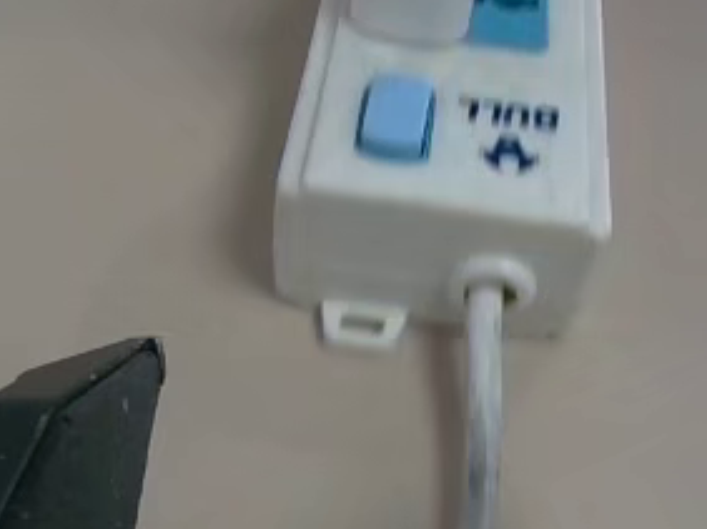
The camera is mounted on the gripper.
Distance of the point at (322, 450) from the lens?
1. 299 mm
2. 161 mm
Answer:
2
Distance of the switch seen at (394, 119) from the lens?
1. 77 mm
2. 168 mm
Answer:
2
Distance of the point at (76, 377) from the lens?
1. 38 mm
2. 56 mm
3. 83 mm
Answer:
3
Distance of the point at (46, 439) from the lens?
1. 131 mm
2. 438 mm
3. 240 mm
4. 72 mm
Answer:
4
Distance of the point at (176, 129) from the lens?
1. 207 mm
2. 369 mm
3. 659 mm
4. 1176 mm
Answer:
1
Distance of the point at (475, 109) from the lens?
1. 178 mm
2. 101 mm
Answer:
1
